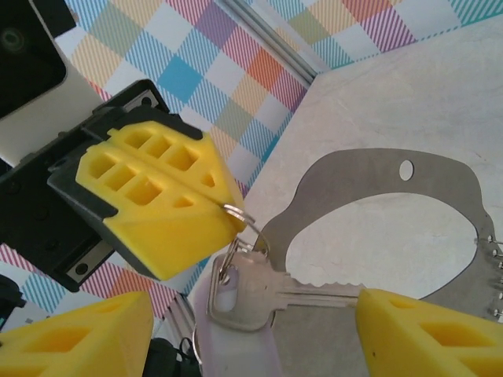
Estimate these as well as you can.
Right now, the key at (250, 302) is 4 mm from the gripper tips.
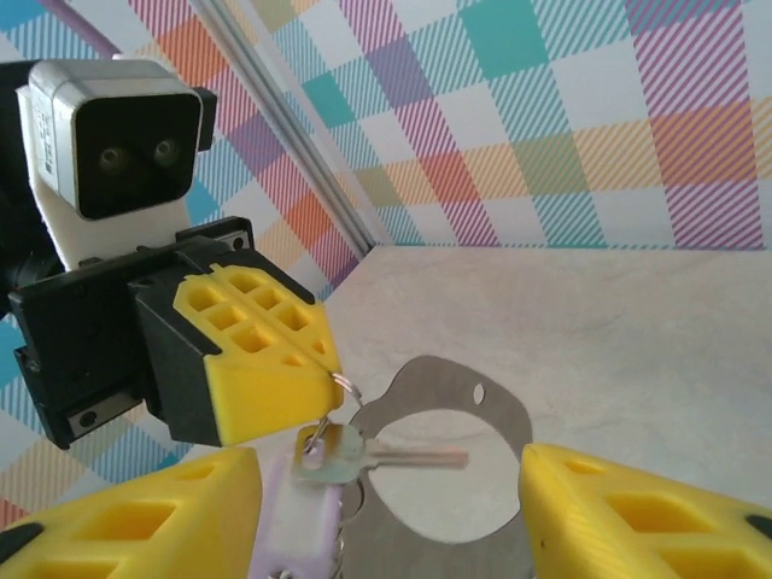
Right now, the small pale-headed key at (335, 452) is 58 mm from the gripper tips.
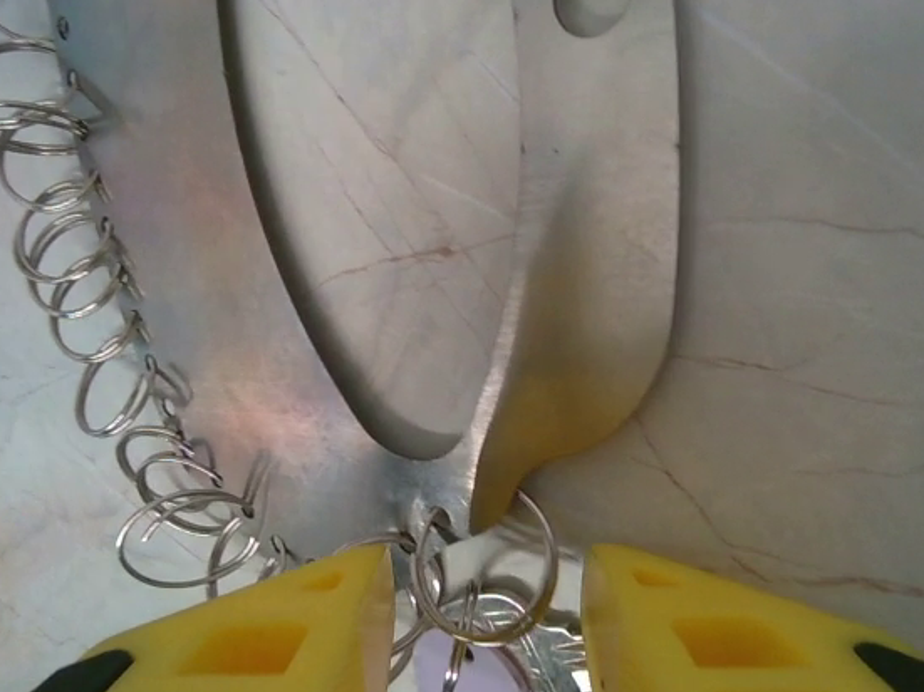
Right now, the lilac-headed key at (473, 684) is 32 mm from the gripper tips.
